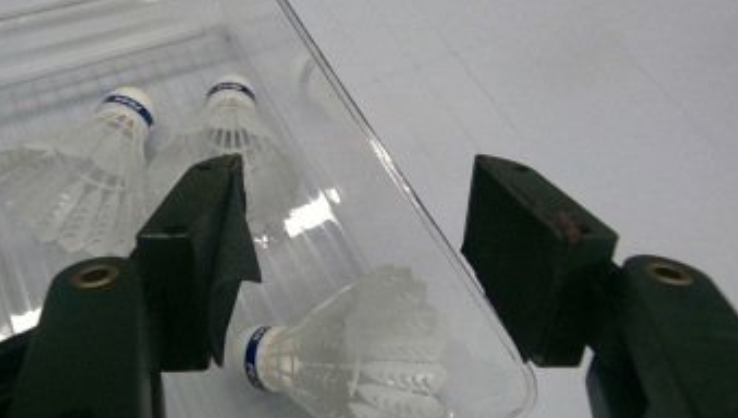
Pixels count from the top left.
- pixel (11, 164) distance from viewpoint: 18.5 centimeters.
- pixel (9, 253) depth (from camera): 20.0 centimeters.
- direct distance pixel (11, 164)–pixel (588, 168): 29.7 centimeters.
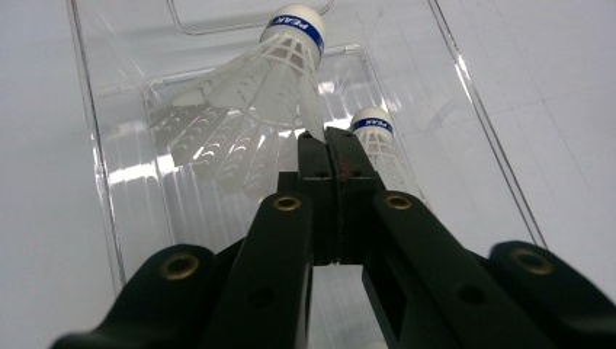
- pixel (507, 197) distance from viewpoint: 21.3 centimeters.
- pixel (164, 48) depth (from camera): 20.7 centimeters.
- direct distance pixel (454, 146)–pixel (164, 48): 20.6 centimeters.
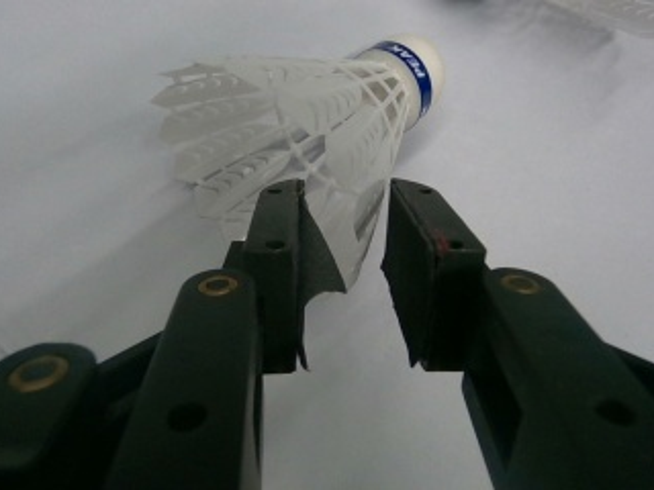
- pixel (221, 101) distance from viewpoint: 9.9 centimeters.
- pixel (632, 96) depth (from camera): 17.2 centimeters.
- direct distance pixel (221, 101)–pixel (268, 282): 4.6 centimeters.
